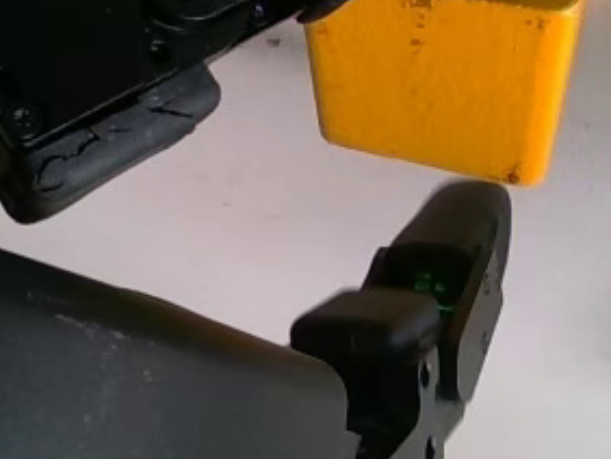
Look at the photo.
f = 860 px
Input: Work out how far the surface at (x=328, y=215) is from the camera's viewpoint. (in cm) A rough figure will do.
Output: ~30 cm
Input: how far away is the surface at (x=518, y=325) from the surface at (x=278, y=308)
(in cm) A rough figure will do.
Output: ~11 cm
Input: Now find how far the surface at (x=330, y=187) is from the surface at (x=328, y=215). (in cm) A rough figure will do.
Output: ~2 cm
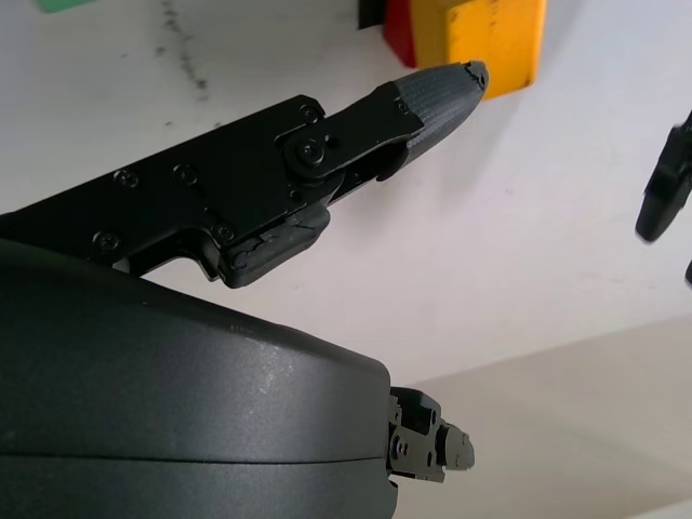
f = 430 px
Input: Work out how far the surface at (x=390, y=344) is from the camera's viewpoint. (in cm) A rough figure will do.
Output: ~57 cm
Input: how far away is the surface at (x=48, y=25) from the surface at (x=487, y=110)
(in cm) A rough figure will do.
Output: ~28 cm
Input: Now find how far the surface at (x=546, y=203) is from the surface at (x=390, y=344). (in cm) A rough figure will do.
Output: ~27 cm
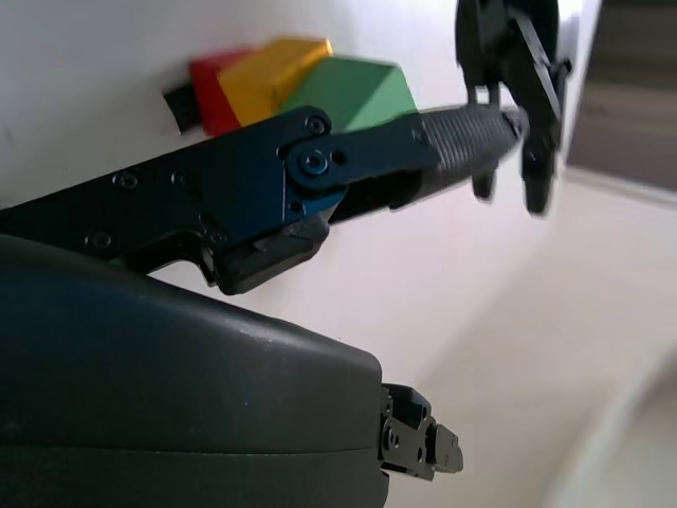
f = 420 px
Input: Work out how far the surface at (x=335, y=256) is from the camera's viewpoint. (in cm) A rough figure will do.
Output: ~44 cm
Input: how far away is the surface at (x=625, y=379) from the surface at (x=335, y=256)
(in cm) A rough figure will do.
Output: ~60 cm
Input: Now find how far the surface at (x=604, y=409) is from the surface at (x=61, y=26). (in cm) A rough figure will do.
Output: ~80 cm
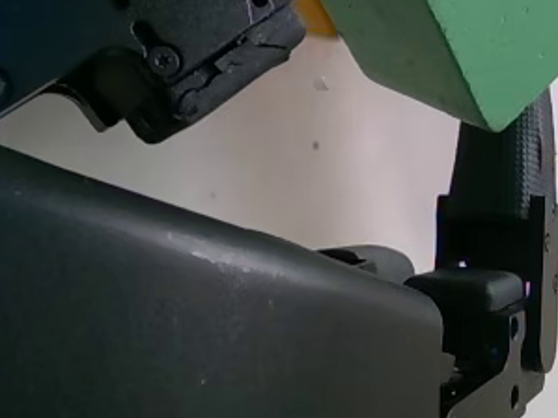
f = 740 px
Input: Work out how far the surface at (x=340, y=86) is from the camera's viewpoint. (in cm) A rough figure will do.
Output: ~30 cm
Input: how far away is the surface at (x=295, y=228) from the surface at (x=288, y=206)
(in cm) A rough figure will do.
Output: ~1 cm
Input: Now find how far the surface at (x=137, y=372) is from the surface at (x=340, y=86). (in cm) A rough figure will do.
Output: ~25 cm
